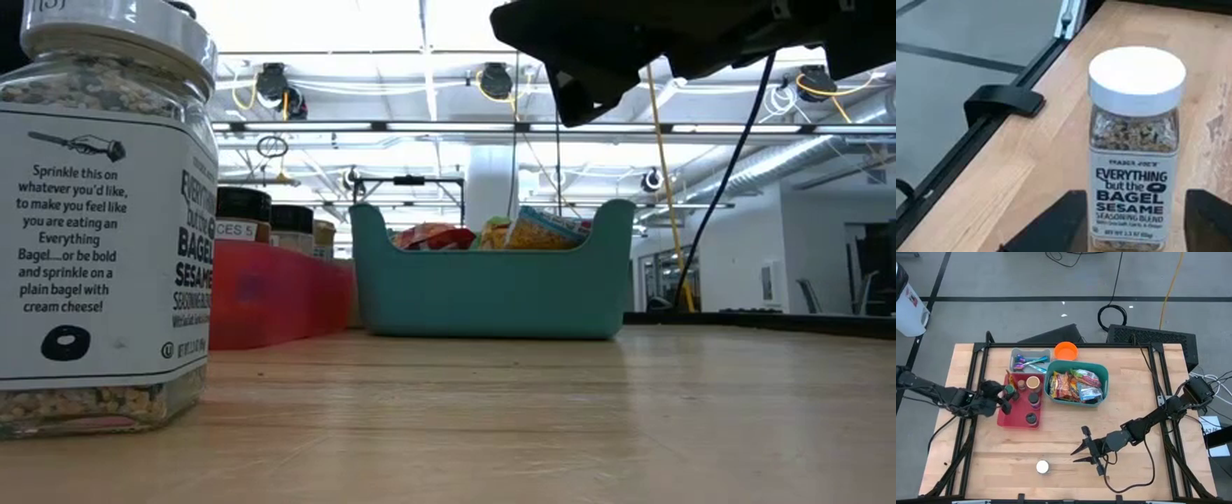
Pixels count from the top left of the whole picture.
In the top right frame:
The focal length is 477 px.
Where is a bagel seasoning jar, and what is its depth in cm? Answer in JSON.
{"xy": [1134, 148], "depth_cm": 22.3}
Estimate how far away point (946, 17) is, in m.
2.443
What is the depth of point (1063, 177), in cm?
32.0
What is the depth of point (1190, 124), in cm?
36.5
